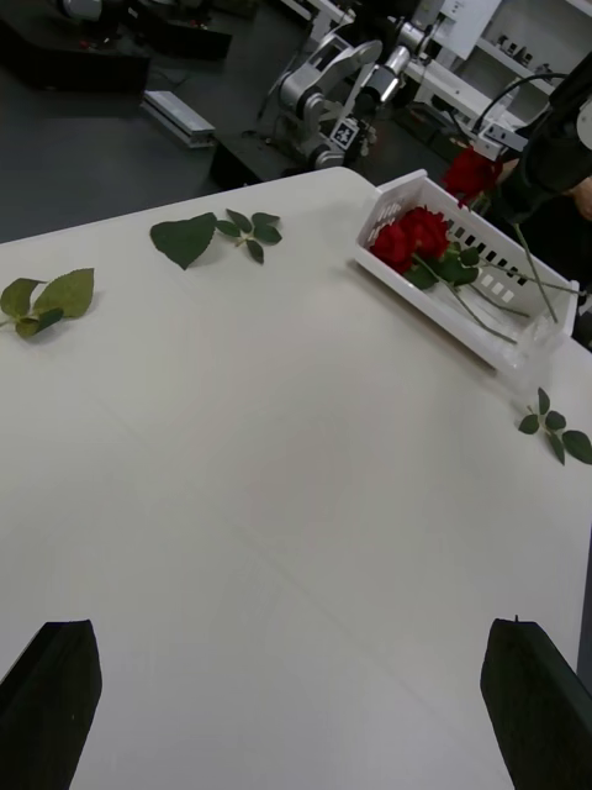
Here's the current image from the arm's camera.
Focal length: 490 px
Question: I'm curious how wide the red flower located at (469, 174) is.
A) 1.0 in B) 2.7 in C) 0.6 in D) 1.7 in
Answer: B) 2.7 in

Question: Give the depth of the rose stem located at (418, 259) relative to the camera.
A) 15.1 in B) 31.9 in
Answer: B) 31.9 in

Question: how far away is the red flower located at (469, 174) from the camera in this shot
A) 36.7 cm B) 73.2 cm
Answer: B) 73.2 cm

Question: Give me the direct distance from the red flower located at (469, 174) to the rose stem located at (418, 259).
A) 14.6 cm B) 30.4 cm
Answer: A) 14.6 cm

